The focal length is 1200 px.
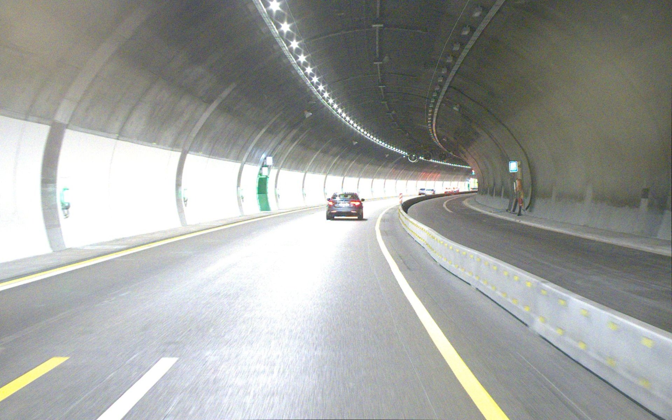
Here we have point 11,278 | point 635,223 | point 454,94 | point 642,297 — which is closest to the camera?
point 642,297

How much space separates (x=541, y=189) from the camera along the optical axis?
6915 centimetres

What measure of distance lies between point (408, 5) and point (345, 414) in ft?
118

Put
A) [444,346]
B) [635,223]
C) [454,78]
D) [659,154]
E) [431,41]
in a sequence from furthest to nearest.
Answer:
[454,78] → [431,41] → [635,223] → [659,154] → [444,346]

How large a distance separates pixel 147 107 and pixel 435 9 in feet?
40.2

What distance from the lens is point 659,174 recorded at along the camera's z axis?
38.6 m

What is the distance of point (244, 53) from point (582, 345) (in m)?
33.6

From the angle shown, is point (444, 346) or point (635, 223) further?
point (635, 223)

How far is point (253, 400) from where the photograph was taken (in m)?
8.67

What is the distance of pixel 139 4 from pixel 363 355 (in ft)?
59.7

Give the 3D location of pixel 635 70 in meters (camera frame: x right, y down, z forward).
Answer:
(8.88, -3.96, 35.29)

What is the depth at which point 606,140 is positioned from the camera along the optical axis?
45828mm

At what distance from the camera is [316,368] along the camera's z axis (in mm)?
10280

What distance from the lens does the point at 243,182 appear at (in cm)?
6685

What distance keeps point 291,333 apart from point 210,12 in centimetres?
2214

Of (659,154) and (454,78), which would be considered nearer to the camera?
(659,154)

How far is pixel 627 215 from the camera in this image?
42778mm

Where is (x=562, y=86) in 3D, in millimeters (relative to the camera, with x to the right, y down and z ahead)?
(8888, -4608, 46534)

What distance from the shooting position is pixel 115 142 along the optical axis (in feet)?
115

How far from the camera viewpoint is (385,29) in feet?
164

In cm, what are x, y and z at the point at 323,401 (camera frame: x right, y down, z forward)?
(-7, 142, 875)

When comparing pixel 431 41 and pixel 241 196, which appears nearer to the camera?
pixel 431 41

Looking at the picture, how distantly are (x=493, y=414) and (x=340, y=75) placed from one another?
5754 centimetres
